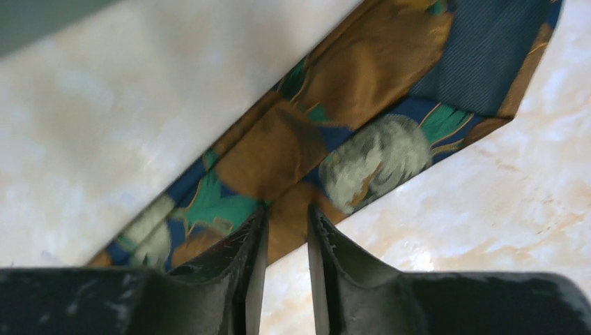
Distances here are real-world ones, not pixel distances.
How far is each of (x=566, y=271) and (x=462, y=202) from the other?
8.2 centimetres

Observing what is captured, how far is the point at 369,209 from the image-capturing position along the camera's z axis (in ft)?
0.518

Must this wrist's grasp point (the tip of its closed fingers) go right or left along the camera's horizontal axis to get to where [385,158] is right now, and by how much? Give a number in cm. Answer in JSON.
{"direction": "right", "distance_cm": 4.6}

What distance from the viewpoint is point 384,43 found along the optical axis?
12.1 centimetres

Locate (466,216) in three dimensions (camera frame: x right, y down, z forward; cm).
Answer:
(9.0, 2.5, 15.8)

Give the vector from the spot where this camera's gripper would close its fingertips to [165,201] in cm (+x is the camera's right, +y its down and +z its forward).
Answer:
(-6.4, -0.4, 0.8)

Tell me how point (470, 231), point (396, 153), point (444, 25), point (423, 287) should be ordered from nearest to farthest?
point (423, 287) → point (444, 25) → point (396, 153) → point (470, 231)

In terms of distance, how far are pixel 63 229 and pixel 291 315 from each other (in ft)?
0.462

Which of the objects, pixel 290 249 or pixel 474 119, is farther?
pixel 290 249

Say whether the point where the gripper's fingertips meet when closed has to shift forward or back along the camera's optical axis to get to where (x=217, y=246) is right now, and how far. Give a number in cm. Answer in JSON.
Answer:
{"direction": "back", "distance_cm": 5.7}

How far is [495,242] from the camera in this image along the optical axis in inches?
6.46

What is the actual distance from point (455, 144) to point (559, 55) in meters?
0.054

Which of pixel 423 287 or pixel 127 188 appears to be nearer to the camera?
pixel 423 287

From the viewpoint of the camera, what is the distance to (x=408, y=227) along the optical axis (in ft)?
0.530

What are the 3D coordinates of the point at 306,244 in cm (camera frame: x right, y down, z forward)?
(0.6, 4.1, 16.6)

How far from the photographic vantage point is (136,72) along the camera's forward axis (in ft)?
0.438

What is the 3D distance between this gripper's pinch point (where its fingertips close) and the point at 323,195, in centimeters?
1.9

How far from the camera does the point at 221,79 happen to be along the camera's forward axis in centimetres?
13.4

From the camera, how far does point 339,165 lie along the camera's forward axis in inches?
5.65

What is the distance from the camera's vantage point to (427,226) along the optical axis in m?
0.161

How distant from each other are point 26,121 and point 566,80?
0.249 metres

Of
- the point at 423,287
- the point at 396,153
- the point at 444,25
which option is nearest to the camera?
the point at 423,287

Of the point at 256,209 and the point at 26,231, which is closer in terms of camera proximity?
the point at 256,209

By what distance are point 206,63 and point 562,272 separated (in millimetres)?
223

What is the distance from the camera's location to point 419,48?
0.396ft

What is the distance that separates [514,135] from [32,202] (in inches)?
9.78

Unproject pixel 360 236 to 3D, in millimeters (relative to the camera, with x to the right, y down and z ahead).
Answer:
(35, 36, 164)
